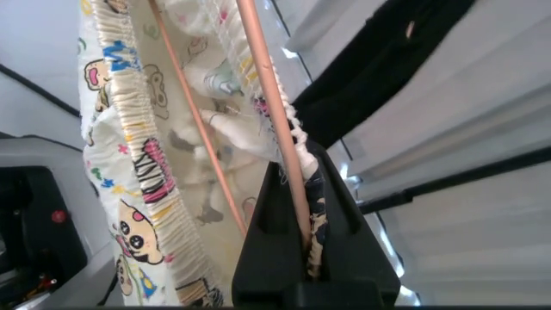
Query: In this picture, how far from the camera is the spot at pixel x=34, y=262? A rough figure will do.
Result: Around 64 cm
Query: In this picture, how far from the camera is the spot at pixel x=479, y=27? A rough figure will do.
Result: Around 97 cm
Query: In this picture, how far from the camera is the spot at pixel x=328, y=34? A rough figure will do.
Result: Around 150 cm
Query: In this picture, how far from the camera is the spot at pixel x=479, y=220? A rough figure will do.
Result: Around 112 cm
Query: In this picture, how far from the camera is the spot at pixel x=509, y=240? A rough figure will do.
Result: Around 106 cm
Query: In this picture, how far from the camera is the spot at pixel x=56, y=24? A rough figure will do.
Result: Around 105 cm
